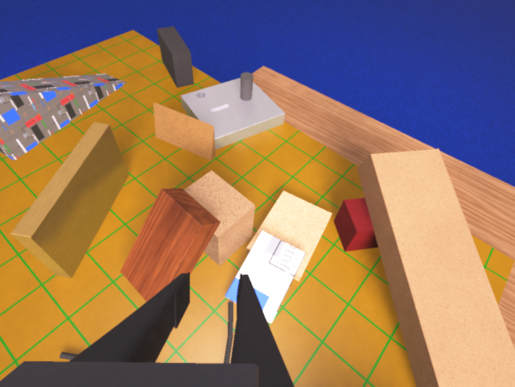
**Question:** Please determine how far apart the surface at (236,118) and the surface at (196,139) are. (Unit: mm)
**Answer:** 68 mm

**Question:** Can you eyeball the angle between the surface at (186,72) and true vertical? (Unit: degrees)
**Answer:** 0°

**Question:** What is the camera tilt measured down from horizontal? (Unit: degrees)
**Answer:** 53°

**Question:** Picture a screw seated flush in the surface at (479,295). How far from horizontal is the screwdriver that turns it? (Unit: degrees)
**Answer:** 74°

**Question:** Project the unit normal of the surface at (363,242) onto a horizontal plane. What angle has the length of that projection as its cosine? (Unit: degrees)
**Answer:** 0°

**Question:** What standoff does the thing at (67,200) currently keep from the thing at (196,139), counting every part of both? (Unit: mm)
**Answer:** 69 mm

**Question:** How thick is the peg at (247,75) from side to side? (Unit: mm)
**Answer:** 17 mm

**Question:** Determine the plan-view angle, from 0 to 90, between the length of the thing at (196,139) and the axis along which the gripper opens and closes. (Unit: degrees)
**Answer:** 26°

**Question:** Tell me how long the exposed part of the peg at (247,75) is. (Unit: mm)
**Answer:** 34 mm

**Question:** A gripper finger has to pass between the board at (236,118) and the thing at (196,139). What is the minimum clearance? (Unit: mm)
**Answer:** 8 mm

